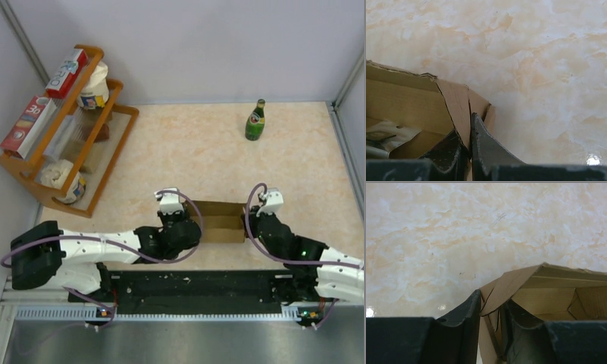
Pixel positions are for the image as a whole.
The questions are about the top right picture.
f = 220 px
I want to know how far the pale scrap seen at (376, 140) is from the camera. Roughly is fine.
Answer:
The camera is 23 cm from the pale scrap seen at (376, 140).
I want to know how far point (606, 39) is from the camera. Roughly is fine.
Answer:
The camera is 24 cm from point (606, 39).
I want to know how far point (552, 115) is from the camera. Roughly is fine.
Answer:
The camera is 23 cm from point (552, 115).
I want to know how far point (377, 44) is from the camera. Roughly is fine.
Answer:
The camera is 30 cm from point (377, 44).
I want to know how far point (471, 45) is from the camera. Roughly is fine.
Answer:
The camera is 27 cm from point (471, 45).
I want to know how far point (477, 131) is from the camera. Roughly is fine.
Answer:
The camera is 11 cm from point (477, 131).
